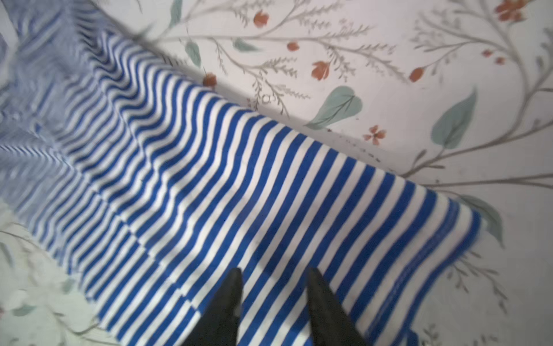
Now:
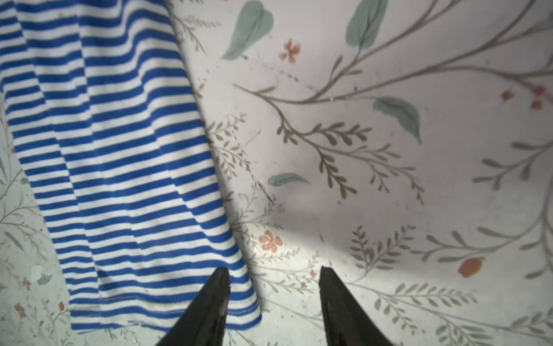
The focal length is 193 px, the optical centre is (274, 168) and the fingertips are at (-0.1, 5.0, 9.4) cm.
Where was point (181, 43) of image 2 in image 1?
[267, 104]
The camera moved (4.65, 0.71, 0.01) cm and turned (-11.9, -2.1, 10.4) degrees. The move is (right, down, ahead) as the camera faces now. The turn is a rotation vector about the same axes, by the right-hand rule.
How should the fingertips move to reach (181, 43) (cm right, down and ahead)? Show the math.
In image 1: (267, 104)
Lens distortion: small
Without the rotation = (267, 104) rotated by (11.9, 2.1, -10.4) degrees = (257, 58)
Disparity in x = 257 - 181 = 76 px
Pixels from centre = 257 - 274 = -17 px
Depth = (focal length * move right - pixels from centre * move ahead) / disparity = (193 * 4.65 - (-17) * 0.01) / 76 = (897.45 - (-0.17)) / 76 = 897.62 / 76 = 11.8 cm
Right of the camera ~ -5.7 cm
Down from the camera ~ -7.2 cm
Offset = (right, down, depth) - fingertips = (-5.7, -7.2, 11.8) - (-0.1, 5.0, 9.4) = (-5.6, -12.2, 2.4) cm
Between the fingers? no
